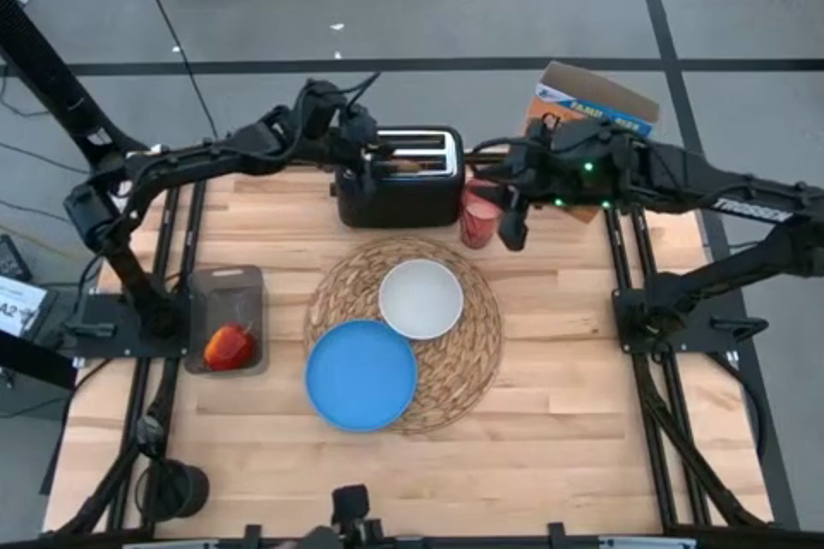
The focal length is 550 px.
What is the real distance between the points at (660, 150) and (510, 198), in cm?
18.4
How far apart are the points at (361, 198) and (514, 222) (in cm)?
29.2
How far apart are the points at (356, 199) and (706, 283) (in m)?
0.559
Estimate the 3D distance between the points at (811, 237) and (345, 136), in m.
0.645
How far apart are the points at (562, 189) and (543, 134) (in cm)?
9.8
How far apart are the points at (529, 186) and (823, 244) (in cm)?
36.1
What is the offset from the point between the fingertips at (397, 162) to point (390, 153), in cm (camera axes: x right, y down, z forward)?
-1.2, -1.6, 0.3
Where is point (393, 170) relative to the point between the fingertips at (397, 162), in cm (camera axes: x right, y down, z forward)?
-0.6, 1.9, -2.5
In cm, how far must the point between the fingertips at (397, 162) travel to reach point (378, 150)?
4.0
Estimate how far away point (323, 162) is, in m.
0.891
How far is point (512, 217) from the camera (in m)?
0.684
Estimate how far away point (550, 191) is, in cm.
68.8
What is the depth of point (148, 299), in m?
0.891
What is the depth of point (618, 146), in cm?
59.3
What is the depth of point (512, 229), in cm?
67.9
